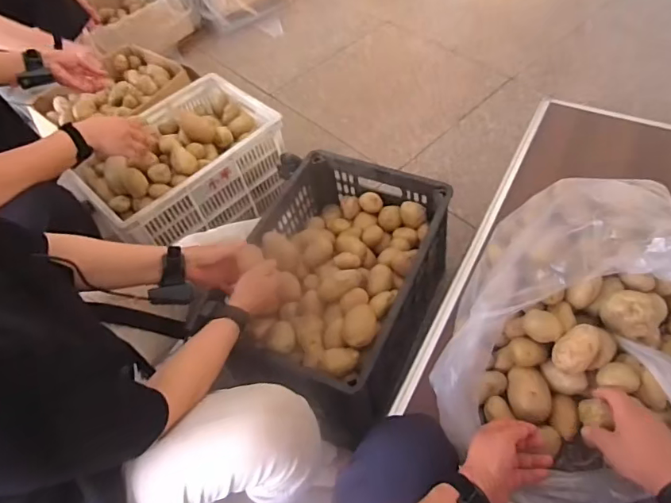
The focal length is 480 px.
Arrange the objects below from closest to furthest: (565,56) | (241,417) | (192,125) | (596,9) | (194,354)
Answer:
(241,417), (194,354), (192,125), (565,56), (596,9)

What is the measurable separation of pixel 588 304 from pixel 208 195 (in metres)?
0.889

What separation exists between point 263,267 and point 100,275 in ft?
0.827

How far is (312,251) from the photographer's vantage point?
0.963 m

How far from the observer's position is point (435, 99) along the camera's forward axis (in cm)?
160.6

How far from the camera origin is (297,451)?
1.993 ft

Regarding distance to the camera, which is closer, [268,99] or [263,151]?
[263,151]

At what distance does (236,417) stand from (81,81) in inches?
38.97

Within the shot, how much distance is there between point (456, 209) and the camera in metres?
1.324

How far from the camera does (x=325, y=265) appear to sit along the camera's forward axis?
95.2 centimetres

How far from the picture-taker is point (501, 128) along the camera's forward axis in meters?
1.492

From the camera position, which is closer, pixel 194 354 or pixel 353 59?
pixel 194 354

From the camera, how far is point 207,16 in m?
1.998

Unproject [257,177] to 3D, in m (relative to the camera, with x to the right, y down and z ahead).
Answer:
(-0.203, -0.196, 1.296)

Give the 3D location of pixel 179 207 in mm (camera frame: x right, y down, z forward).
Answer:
(-366, -104, 1175)

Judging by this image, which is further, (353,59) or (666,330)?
(353,59)

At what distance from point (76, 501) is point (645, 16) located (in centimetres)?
211.2

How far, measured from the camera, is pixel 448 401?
63.2 centimetres

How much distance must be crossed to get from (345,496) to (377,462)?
0.188 ft

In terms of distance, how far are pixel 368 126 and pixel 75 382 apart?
3.912 feet

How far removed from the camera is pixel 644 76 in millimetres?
1659

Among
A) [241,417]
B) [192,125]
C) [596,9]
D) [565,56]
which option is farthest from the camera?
[596,9]

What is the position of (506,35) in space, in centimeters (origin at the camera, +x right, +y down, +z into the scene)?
(63.4, -80.3, 174.9)
